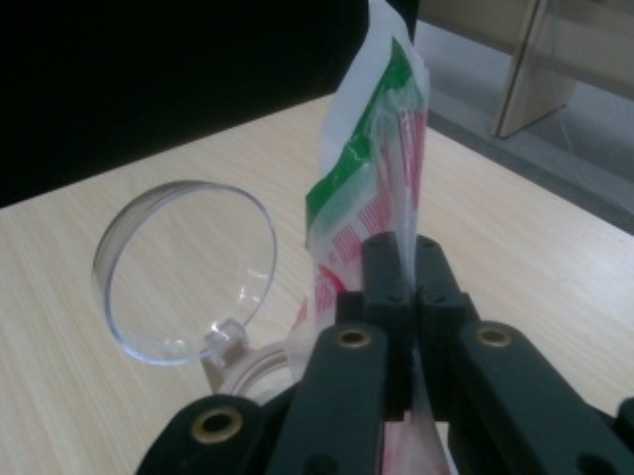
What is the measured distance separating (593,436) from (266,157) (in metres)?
0.481

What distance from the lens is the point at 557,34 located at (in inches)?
55.95

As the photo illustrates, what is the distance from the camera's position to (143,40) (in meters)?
0.563

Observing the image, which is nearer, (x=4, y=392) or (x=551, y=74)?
(x=4, y=392)

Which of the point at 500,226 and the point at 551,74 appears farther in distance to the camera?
the point at 551,74

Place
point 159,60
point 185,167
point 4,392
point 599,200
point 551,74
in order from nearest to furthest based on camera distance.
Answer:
1. point 4,392
2. point 185,167
3. point 159,60
4. point 599,200
5. point 551,74

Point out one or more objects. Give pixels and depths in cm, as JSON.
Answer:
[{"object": "pouch", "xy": [373, 189], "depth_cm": 12.5}]

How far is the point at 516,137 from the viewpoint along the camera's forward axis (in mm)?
1731

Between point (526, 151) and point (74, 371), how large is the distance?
173.8 centimetres

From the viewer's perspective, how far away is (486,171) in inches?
19.16

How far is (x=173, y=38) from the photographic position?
1.918ft

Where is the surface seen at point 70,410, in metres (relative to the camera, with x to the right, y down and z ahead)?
(-0.160, 0.113, 0.295)

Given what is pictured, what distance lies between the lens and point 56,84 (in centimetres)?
53.0

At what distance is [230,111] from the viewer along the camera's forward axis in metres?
0.699

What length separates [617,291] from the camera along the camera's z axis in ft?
1.161

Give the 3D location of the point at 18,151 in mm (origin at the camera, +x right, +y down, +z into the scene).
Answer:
(-352, -103, 542)

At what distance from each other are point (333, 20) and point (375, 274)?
0.748 m

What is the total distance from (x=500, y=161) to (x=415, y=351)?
5.603ft
